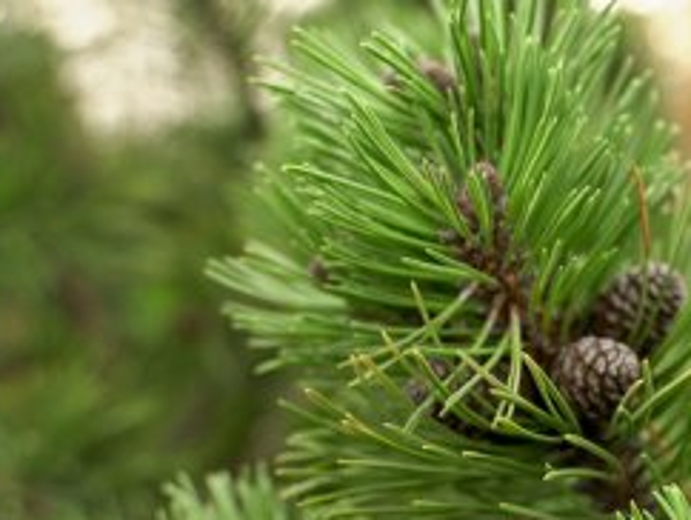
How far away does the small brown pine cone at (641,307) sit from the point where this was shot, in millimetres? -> Around 509 millimetres.
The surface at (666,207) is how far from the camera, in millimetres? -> Estimated at 549 millimetres.
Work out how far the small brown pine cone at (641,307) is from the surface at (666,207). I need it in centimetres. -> Looks like 5.3 centimetres.
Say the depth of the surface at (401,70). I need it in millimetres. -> About 493 millimetres.
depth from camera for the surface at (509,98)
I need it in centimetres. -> 50.1 centimetres, roughly.
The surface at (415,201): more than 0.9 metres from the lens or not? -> Nope.
